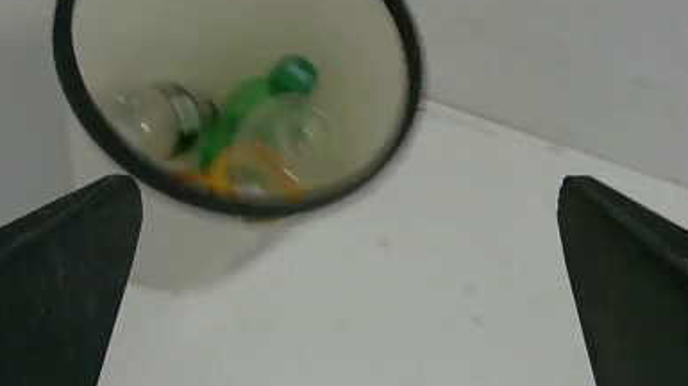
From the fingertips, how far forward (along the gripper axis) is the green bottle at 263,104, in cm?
approximately 21.7 centimeters
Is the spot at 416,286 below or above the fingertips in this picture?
below
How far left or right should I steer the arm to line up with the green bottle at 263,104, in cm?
6.8 centimeters left
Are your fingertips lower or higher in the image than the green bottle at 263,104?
lower
